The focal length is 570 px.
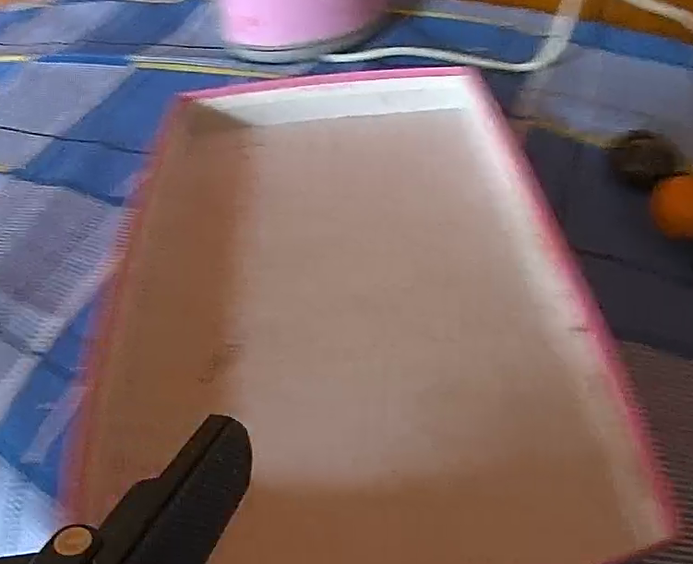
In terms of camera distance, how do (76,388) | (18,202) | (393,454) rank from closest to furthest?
(393,454), (76,388), (18,202)

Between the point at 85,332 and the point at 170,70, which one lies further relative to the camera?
the point at 170,70

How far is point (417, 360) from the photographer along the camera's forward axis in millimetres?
219

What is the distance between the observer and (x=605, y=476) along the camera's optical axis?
17.5 centimetres

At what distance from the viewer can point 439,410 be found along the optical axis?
0.20m

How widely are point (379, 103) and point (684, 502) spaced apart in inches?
10.98

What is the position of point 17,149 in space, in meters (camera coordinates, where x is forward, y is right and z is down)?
(0.386, -0.266, -0.096)

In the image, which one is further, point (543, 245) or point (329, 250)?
point (329, 250)

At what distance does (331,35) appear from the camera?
16.04 inches

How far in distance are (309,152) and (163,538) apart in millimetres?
268

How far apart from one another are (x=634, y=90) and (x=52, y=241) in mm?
410

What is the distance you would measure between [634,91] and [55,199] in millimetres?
413

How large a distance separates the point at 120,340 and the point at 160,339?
0.075 ft

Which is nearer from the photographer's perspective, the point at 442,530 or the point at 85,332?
the point at 442,530

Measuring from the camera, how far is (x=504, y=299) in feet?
0.77

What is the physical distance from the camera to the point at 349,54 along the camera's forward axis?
0.41 metres

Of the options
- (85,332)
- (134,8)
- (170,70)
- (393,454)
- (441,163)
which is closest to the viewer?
(393,454)

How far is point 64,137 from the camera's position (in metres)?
0.39

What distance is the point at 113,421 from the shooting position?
198 millimetres

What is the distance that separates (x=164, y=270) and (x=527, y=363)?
17.2 cm

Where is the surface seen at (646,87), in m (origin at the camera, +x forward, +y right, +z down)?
(0.371, 0.224, -0.151)

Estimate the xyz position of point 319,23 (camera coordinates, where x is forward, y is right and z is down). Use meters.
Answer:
(0.400, -0.028, -0.193)

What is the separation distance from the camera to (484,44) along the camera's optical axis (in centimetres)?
41.8
